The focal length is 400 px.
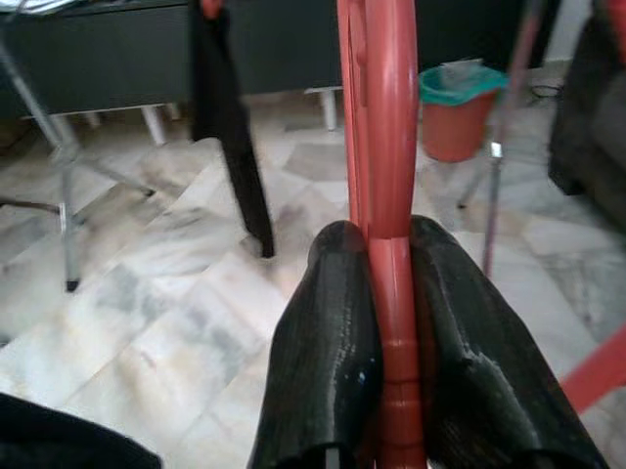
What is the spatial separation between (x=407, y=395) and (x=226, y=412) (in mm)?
794

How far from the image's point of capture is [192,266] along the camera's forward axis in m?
1.08

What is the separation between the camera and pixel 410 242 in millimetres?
79

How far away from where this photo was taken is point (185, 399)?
0.80 meters

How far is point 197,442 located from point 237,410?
8.8 cm

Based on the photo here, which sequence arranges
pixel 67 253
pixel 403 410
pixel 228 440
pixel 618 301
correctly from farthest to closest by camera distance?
pixel 67 253 → pixel 618 301 → pixel 228 440 → pixel 403 410

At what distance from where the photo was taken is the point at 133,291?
3.393ft

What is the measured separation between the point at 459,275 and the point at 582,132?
3.915 ft

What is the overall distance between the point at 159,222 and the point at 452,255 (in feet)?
4.22

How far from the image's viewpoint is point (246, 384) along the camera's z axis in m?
0.81

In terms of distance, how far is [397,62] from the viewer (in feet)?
0.23

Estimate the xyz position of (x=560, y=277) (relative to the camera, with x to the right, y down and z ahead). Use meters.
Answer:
(0.586, 0.112, 0.927)

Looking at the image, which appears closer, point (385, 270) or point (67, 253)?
point (385, 270)

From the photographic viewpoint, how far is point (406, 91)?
7.2 cm

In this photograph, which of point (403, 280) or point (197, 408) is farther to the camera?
point (197, 408)

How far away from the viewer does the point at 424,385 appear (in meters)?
0.07

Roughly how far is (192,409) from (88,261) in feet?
2.02

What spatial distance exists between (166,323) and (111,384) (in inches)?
6.62

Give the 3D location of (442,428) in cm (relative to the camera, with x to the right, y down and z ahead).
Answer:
(2.0, 3.1, 6.1)

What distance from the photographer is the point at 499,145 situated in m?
0.74

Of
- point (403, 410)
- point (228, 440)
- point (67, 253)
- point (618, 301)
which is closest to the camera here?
point (403, 410)

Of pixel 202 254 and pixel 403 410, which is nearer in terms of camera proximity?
pixel 403 410

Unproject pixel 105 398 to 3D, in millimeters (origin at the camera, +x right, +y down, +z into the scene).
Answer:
(-433, 349, 817)
